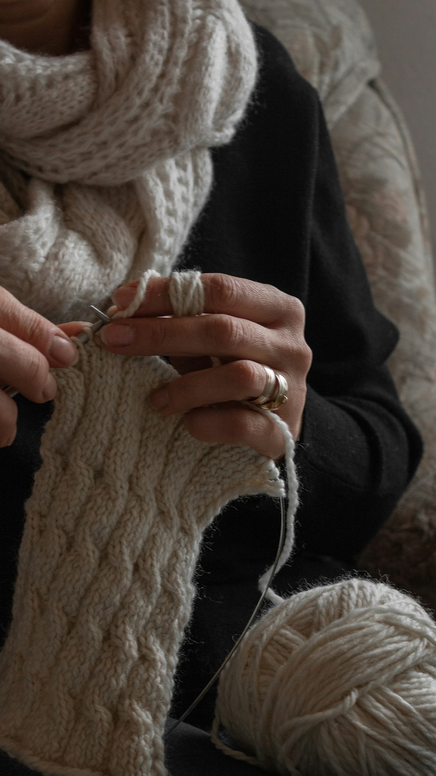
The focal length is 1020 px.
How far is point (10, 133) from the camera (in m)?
0.571
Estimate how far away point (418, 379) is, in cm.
77.6
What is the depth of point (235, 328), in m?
0.510
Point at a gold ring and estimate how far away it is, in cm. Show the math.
Location: (271, 391)
Edges: (266, 409), (277, 372)
Apparent size = √((277 − 266)² + (409 − 372)²) = 39 px
Real size ≈ 2.0 cm
Distance from the camera = focal length × real size ÷ apparent size = 1020 × 2.0 ÷ 39 = 52.3 cm
